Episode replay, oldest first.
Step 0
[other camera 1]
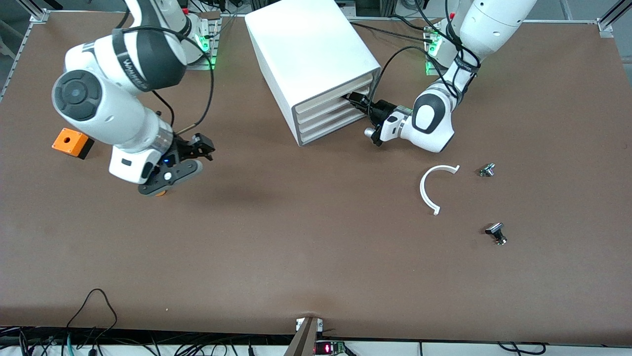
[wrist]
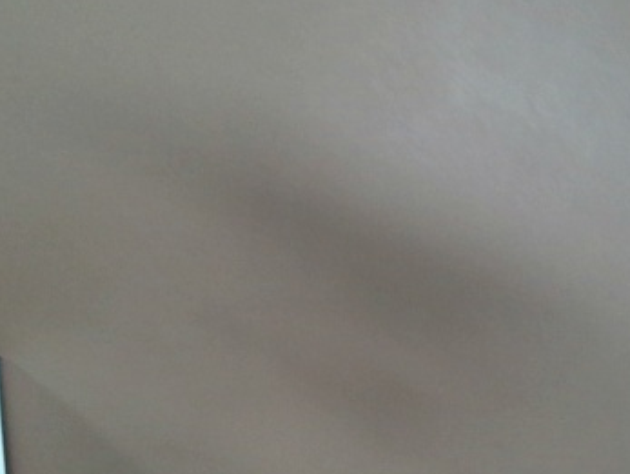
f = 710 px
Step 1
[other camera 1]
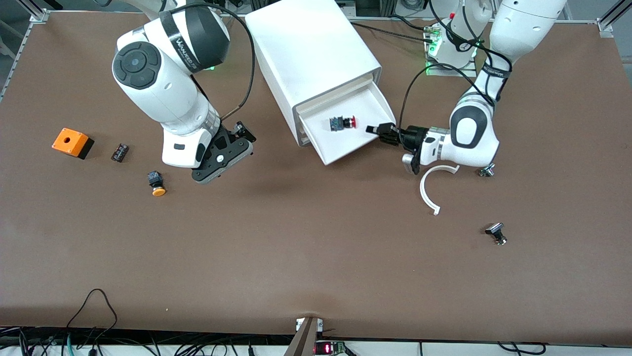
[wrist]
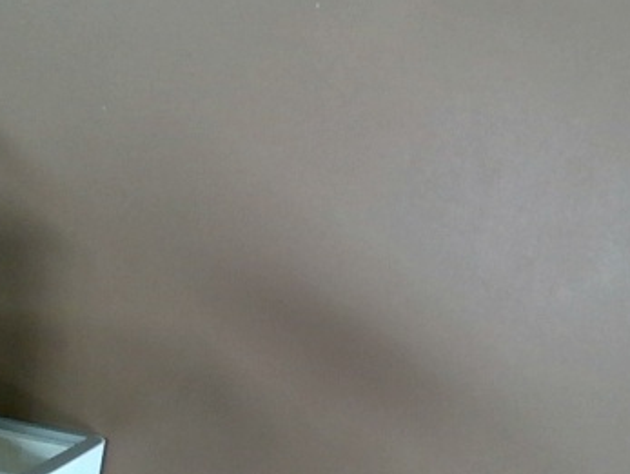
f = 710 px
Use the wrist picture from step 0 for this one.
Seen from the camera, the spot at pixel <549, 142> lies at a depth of 42 cm.
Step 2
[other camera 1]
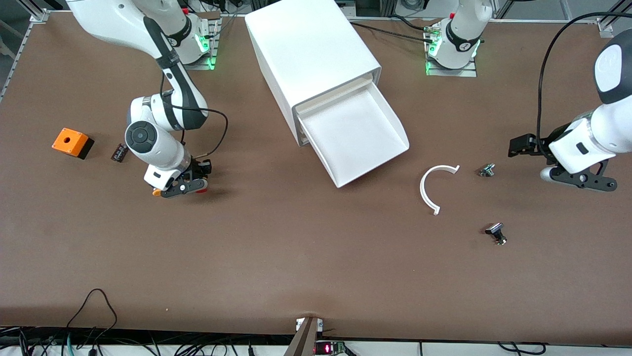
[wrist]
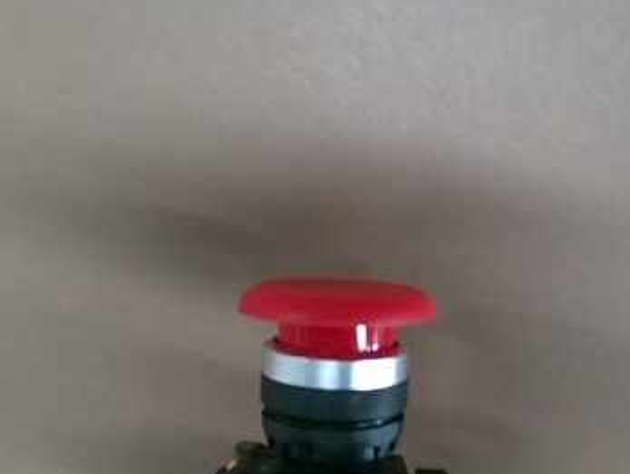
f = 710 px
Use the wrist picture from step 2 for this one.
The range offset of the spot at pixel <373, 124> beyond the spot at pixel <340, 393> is 5 cm.
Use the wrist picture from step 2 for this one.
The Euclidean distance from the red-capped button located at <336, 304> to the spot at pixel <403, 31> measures 8 cm.
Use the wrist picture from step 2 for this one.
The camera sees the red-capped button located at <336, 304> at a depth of 14 cm.
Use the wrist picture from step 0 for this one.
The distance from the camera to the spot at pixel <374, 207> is 45 cm.
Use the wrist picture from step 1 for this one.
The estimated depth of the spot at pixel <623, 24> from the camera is 45 cm.
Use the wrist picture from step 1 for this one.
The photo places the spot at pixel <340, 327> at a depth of 48 cm.
